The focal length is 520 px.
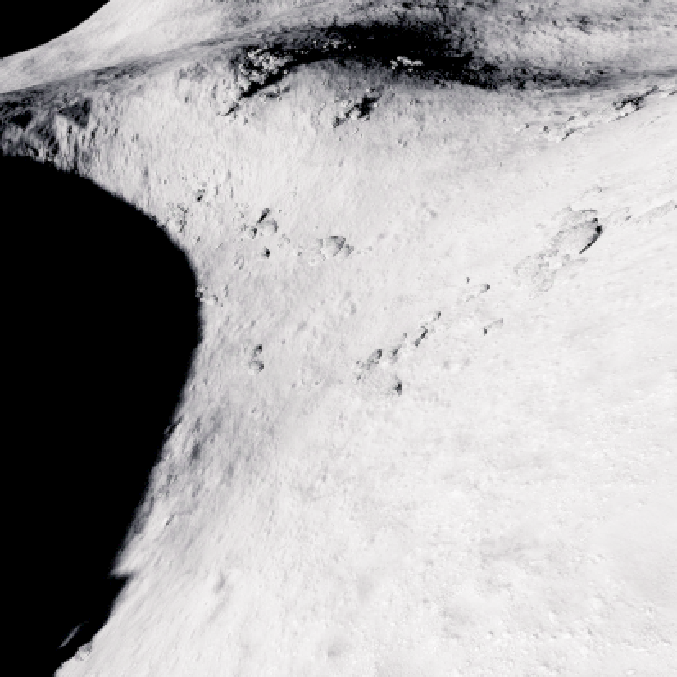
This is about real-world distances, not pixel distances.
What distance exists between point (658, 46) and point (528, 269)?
43716 millimetres

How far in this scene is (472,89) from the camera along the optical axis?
46.2m

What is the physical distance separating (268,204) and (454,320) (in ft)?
98.3

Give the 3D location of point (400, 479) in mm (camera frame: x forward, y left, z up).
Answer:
(13257, -1507, -3432)

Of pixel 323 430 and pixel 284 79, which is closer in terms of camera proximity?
pixel 323 430

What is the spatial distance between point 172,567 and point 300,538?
5.69m

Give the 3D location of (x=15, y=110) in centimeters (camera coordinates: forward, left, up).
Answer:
(6053, 3944, 2786)

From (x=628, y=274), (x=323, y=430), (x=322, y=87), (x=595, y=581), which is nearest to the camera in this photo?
(x=595, y=581)

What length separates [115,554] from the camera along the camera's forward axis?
2017 cm

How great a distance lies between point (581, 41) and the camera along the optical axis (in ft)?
175

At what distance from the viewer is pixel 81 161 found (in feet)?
180

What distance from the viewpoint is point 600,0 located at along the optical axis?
62198 millimetres

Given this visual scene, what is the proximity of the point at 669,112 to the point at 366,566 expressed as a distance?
2258 centimetres

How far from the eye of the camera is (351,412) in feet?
65.2

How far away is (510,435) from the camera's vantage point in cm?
1070

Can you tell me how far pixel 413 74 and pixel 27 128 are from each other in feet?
142

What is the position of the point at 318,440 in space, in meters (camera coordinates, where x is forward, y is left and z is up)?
(19.57, 0.76, -3.69)

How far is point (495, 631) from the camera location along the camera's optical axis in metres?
6.51

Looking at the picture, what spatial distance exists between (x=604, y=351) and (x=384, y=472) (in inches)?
250

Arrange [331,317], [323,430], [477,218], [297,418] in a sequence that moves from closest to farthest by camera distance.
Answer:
[323,430] → [297,418] → [477,218] → [331,317]

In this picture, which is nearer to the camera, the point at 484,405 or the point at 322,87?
the point at 484,405

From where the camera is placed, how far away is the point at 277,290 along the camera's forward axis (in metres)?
36.7

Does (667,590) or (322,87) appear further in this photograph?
(322,87)
